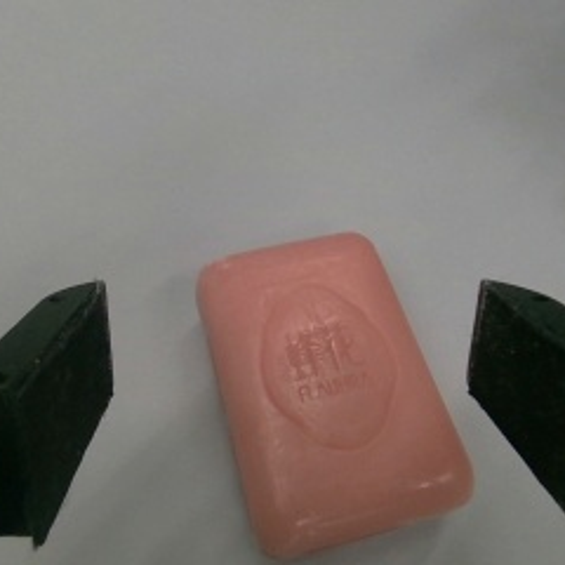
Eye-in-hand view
Width-wise, the pink soap bar comes in at forty-nine millimetres.
A ruler laid along the pink soap bar would read about seventy-three millimetres.
